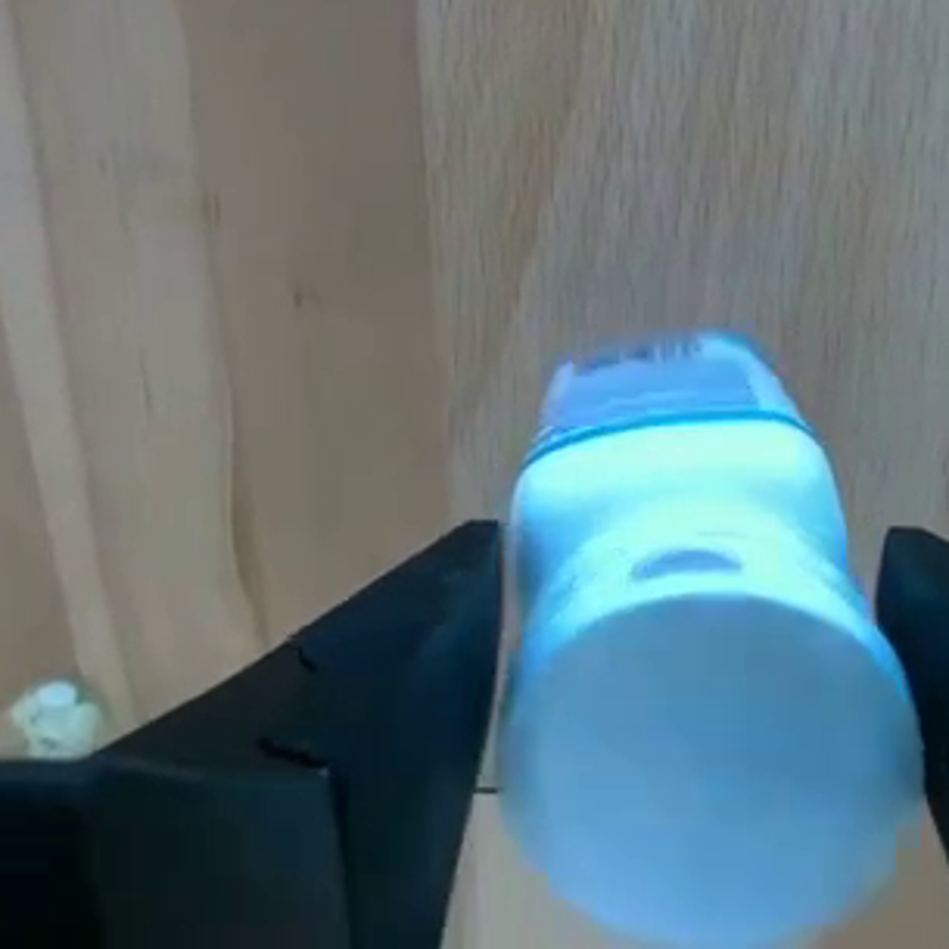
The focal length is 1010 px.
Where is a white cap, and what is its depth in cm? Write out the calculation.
Pixel: (710, 745)
Endpoints: (505, 804), (913, 716)
Size in pixels = sqrt((913 - 505)^2 + (804 - 716)^2) = 417 px
Physical size ≈ 3.7 cm
Distance from the camera = focal length * physical size / size in pixels = 1010 * 3.7 / 417 = 9.0 cm
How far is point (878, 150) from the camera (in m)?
0.157
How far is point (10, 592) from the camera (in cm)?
23.9
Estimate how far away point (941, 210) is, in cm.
16.0
